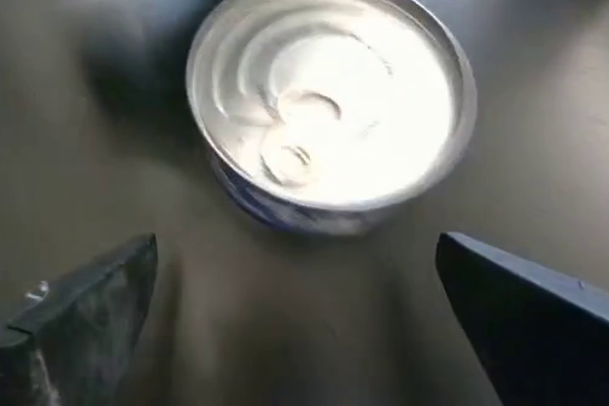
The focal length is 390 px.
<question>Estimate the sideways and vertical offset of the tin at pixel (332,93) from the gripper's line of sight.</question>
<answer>right: 7 millimetres, up: 42 millimetres</answer>
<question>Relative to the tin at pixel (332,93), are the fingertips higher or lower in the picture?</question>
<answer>lower</answer>
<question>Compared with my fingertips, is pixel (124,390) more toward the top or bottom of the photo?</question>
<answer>bottom</answer>
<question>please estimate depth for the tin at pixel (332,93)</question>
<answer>106 millimetres</answer>
